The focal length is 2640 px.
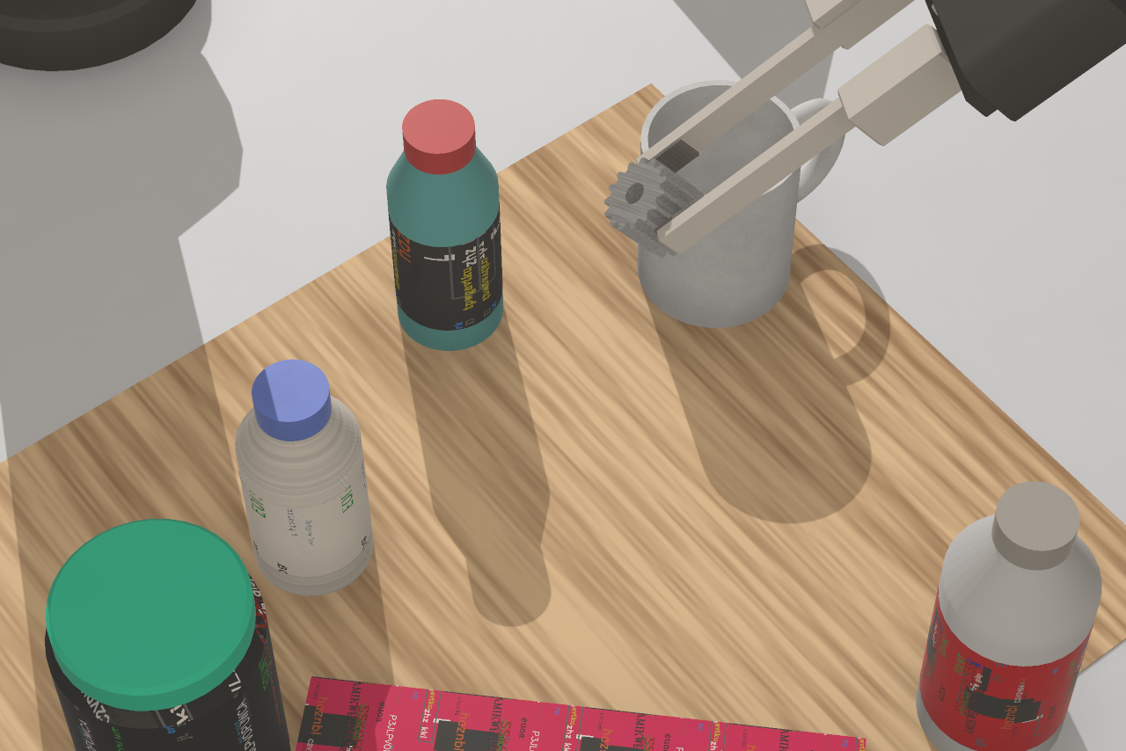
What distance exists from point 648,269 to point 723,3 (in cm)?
18.9

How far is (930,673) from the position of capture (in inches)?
40.43

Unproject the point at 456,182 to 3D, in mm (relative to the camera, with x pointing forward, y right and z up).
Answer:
(1093, -44, 80)

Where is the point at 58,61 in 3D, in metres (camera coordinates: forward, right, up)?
(1.262, -0.241, 0.150)

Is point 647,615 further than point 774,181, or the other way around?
point 647,615

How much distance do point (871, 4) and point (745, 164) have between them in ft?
0.943

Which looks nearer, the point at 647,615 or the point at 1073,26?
the point at 1073,26

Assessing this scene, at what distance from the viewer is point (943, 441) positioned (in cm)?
114.0

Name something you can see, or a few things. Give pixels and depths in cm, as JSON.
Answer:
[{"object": "gear", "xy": [647, 201], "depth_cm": 91.9}]

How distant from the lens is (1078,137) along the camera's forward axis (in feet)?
4.081

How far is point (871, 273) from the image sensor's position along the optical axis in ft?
3.925

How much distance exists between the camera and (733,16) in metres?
1.292

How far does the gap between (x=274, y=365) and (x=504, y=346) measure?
0.168 meters

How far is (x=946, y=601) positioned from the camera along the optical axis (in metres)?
0.984

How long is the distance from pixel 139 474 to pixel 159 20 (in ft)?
0.835

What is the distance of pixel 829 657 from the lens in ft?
3.533

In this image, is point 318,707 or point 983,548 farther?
point 318,707

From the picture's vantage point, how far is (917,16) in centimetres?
129.1
